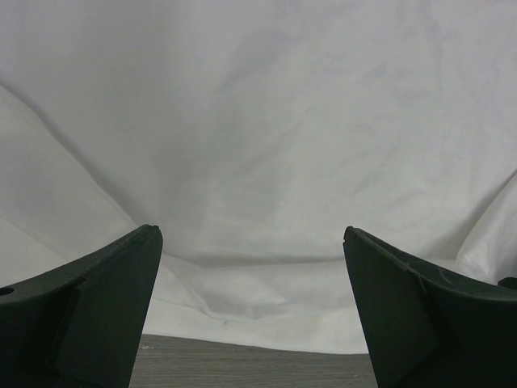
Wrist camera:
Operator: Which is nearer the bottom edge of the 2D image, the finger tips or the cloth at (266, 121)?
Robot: The finger tips are closer to the bottom edge than the cloth at (266, 121).
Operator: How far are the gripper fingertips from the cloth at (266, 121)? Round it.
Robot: About 10 centimeters straight-line.
